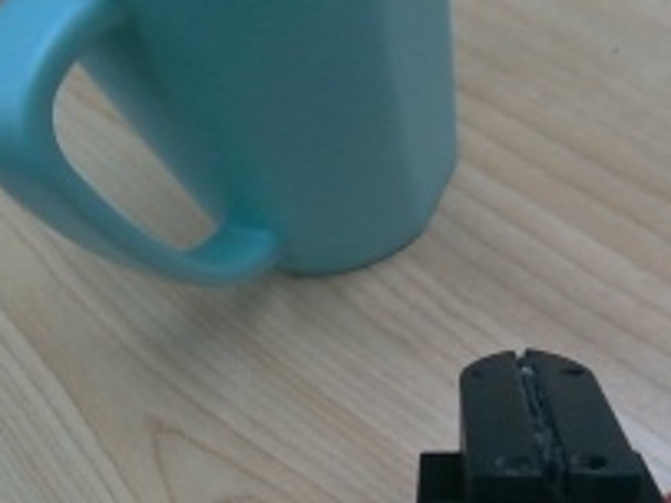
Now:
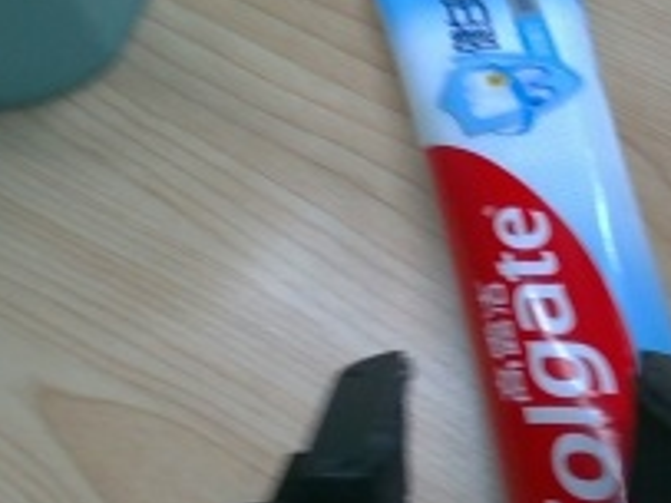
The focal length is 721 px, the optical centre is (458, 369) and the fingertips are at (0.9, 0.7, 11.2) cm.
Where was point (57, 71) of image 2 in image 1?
[371, 244]
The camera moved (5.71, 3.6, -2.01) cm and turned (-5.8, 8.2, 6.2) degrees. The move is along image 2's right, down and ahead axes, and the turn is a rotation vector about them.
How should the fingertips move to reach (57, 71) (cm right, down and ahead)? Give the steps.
In image 1: (371, 244)
Lens distortion: small
With the camera's turn undone = (371, 244) rotated by (5.8, -8.2, -6.2) degrees = (243, 179)
Shift in x = 243 - 57 = 186 px
Pixels from centre = 243 - 458 = -215 px
Depth = (focal length * move right - pixels from centre * move ahead) / shift = (721 * 5.71 - (-215) * (-2.01)) / 186 = (4116.91 - 432.15) / 186 = 3684.76 / 186 = 19.8 cm
Right of the camera = (x - centre x) * depth / focal length = (57 - 458) * 19.8 / 721 = -11.0 cm
Down from the camera = (y - centre y) * depth / focal length = (71 - 369) * 19.8 / 721 = -8.2 cm
Offset = (right, down, depth) - fingertips = (-11.0, -8.2, 19.8) - (0.9, 0.7, 11.2) = (-11.9, -8.9, 8.6) cm
If I closed now, would that point be between the fingertips? no
